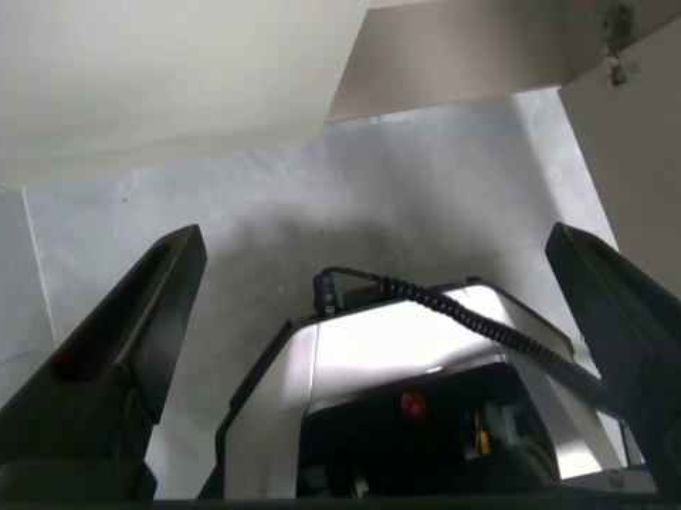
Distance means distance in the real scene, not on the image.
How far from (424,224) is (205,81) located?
1.579ft

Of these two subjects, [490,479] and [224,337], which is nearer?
[490,479]

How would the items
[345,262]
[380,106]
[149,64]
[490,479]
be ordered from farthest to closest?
1. [345,262]
2. [380,106]
3. [490,479]
4. [149,64]

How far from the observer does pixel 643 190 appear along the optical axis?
0.581 meters

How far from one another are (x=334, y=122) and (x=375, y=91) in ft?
0.218

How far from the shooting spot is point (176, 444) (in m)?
0.746

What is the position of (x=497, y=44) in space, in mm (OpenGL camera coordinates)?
(212, 285, -622)

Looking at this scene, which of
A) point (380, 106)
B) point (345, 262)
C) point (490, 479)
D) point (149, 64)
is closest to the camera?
point (149, 64)

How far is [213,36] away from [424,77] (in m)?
0.397

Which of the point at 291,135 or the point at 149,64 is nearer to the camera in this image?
the point at 149,64

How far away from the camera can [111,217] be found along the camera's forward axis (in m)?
0.682

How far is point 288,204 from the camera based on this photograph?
72.2 cm

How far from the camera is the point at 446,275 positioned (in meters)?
0.764

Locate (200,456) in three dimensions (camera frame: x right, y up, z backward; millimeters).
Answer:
(-228, -331, -752)

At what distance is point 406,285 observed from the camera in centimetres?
53.0

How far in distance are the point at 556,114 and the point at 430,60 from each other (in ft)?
0.921

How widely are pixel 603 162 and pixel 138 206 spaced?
26.24 inches

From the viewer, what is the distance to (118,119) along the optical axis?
0.365 meters

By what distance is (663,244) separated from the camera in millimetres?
583

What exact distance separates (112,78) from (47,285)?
499 mm

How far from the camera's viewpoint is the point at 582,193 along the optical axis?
2.548ft

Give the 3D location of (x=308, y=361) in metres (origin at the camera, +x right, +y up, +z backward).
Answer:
(-0.035, -0.120, -0.518)

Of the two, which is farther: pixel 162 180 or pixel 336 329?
pixel 162 180
